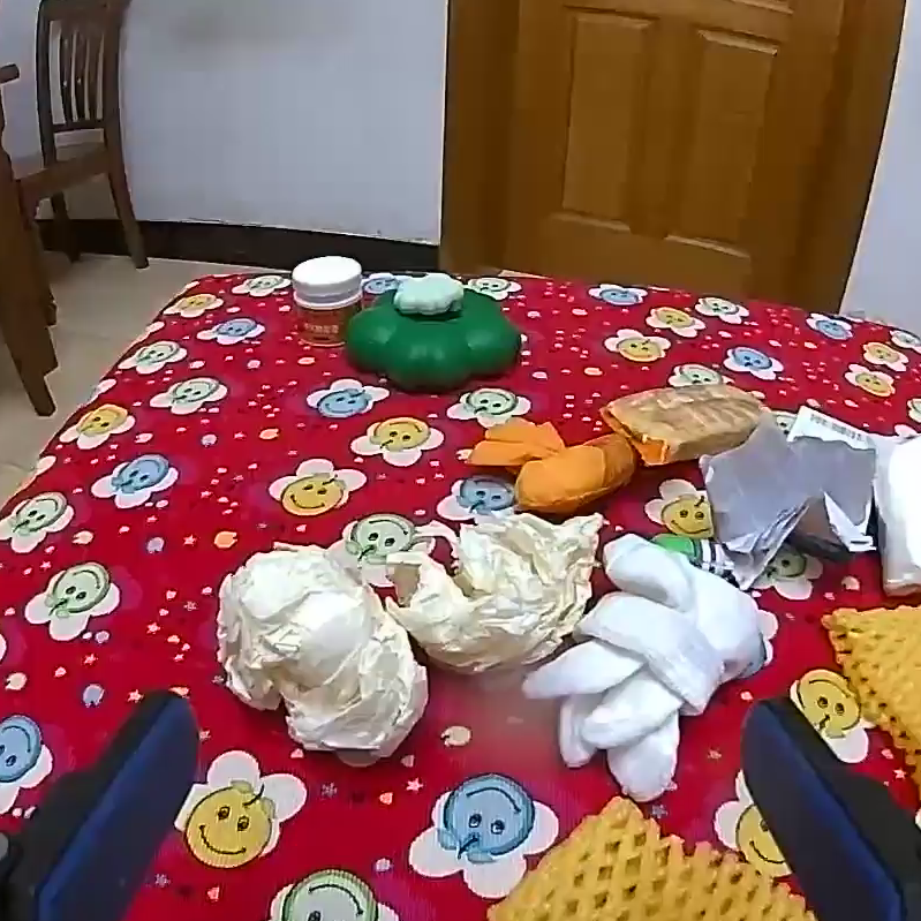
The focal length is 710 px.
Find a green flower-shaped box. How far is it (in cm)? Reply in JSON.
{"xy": [427, 355], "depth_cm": 35.6}
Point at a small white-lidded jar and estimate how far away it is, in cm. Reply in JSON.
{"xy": [324, 288], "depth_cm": 37.8}
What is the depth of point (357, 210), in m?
1.70
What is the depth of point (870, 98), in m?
1.13
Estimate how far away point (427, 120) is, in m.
1.50
